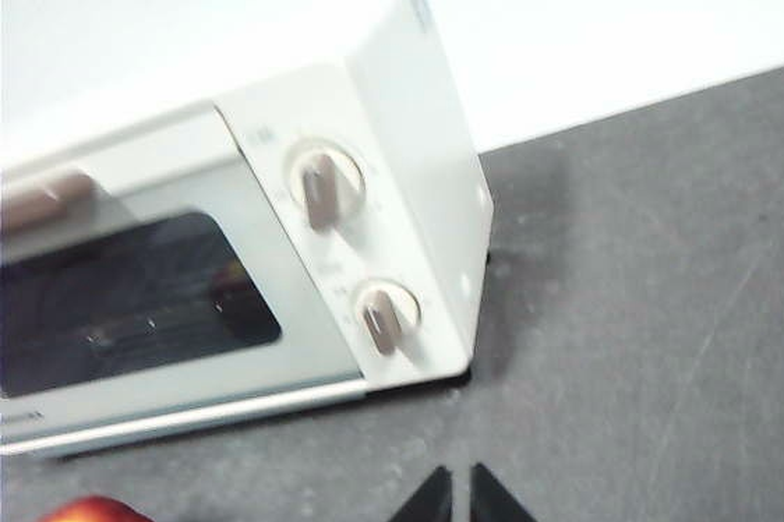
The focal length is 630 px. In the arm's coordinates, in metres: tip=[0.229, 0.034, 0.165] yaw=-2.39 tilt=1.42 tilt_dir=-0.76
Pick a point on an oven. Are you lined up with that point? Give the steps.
Oven: pixel (239, 237)
Going straight down, the gripper lands: below the image
Offset right in the image ≈ -0.118 m
Offset up in the image ≈ 0.212 m
Image right, in the arm's axes = (cos(yaw), sin(yaw)) = (cos(-2.39), sin(-2.39)) = (-0.731, -0.683)
Image up, in the arm's axes = (-sin(yaw), cos(yaw)) = (0.683, -0.731)
Move = offset right · image right + offset up · image up = -0.118 · (-0.731, -0.683) + 0.212 · (0.683, -0.731) = (0.231, -0.074) m
New position = tip + move = (0.229, 0.034) + (0.231, -0.074) = (0.460, -0.040) m
Distance to move = √(0.231² + (-0.074)²) = 0.243 m
Lined up (within 0.02 m)? 0.243 ≥ 0.02, so no
